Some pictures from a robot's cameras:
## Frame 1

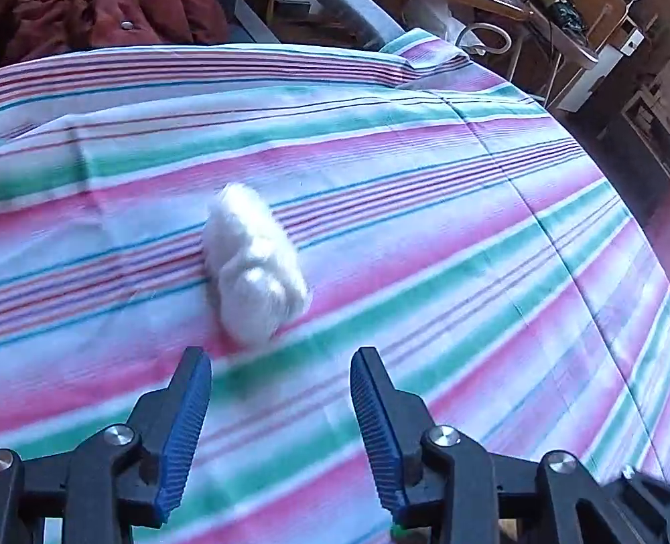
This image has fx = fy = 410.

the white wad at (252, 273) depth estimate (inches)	6.7
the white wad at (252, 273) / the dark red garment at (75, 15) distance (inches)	12.7
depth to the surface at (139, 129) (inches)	8.3
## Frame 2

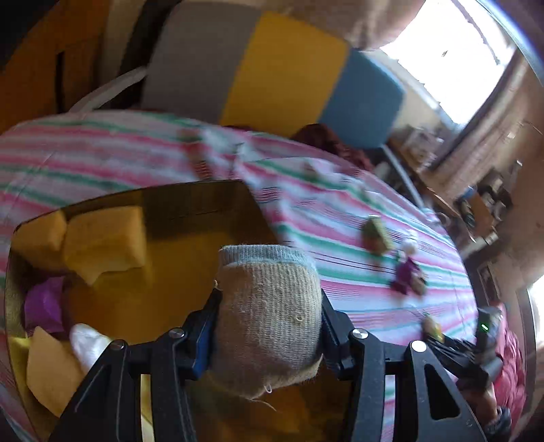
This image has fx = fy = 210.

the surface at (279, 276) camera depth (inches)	3.7
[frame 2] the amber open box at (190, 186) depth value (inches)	7.4
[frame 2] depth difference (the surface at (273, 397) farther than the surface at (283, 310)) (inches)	2.8
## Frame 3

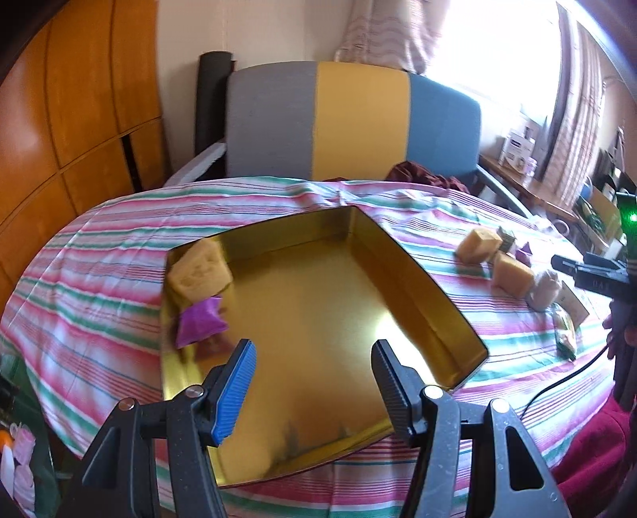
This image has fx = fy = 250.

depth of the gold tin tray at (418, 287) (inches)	10.3
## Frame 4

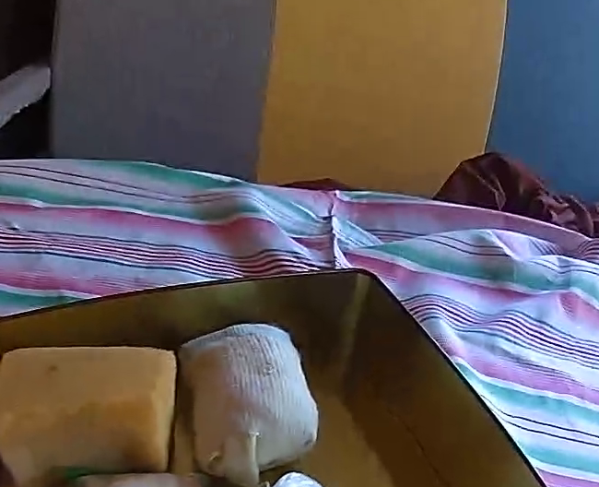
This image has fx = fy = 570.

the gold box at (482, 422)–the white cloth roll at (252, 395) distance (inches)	4.0
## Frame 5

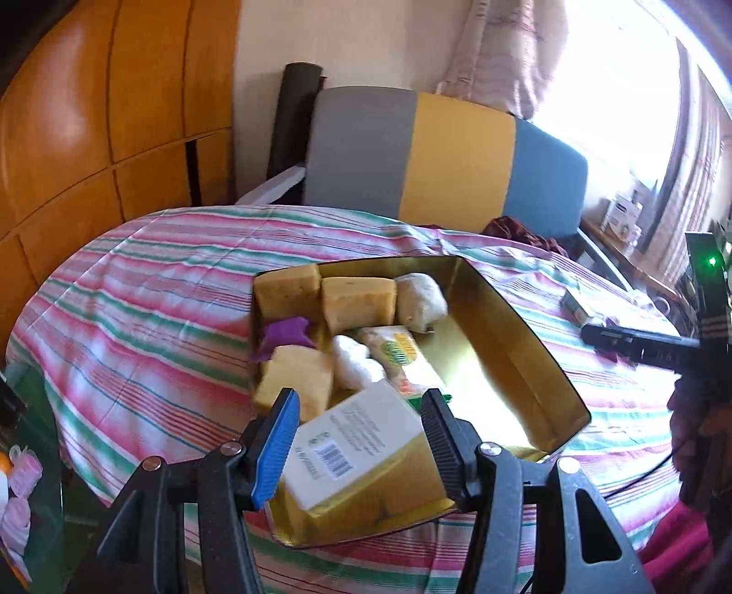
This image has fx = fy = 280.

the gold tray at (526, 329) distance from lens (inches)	10.5
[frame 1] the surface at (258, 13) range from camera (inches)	37.4
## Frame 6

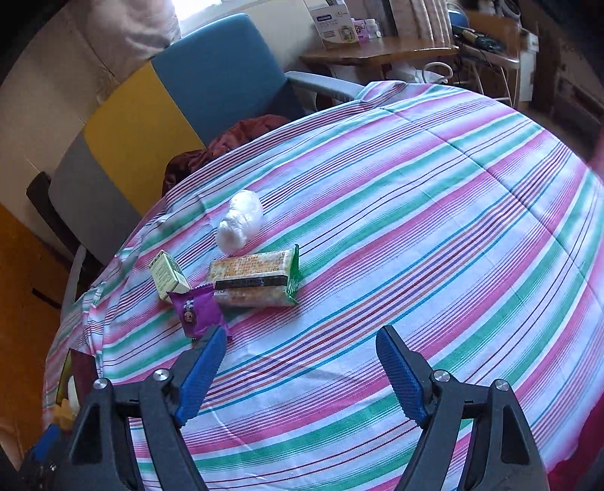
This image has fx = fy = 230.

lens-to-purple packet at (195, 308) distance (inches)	7.3
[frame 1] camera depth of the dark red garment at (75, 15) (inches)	10.5
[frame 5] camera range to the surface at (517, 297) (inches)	15.8
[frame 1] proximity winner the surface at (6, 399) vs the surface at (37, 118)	surface at (6, 399)
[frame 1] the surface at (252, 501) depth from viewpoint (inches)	6.2
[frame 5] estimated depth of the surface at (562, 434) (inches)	8.4
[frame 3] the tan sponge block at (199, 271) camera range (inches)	10.2
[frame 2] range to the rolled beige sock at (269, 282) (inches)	3.6
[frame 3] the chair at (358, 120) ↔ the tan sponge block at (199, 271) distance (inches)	34.4
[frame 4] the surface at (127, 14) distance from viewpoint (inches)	35.1
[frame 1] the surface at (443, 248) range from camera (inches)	10.8
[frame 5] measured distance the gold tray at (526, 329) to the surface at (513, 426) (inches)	4.1
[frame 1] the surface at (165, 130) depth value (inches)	8.7
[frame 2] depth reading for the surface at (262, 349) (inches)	2.9
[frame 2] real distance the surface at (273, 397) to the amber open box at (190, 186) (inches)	8.6
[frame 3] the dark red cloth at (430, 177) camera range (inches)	25.7
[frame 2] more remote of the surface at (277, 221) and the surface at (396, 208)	surface at (396, 208)
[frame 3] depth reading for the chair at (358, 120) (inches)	31.6
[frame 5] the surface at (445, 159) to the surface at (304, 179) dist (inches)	20.7
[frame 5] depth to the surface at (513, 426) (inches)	9.3
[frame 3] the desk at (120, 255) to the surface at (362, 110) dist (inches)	36.6
